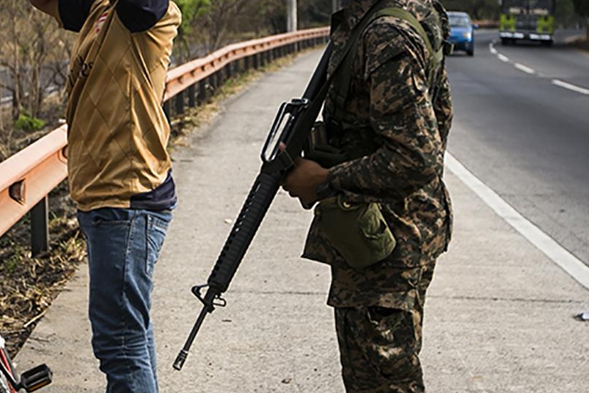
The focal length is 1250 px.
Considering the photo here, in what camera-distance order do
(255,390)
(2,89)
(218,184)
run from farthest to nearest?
(2,89) > (218,184) > (255,390)

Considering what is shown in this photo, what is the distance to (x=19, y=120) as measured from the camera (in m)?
13.7

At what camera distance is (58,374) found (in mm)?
5467

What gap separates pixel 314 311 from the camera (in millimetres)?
6714

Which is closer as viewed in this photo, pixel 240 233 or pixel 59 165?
pixel 240 233

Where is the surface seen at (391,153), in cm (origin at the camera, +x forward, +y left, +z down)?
(349, -26, -12)

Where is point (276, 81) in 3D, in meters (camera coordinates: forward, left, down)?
(23.87, 0.34, -2.18)

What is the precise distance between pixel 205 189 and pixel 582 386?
5.31 metres

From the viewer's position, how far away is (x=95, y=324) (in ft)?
12.9

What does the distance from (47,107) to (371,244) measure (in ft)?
38.9

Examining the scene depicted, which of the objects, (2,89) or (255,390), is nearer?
(255,390)

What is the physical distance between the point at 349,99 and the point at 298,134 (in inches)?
7.6

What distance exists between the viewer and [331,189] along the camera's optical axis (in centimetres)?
357

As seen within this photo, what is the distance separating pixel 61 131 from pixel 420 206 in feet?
12.6

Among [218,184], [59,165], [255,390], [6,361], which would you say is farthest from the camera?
[218,184]

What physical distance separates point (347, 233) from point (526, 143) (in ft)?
39.6

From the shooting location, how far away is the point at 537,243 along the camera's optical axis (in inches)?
349

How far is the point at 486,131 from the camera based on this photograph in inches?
651

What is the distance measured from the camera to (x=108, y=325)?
12.8 ft

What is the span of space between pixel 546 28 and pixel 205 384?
50718mm

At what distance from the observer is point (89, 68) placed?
12.9 ft

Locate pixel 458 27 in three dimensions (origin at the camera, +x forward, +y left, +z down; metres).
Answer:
(43.20, -5.53, -5.74)

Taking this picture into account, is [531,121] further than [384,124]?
Yes
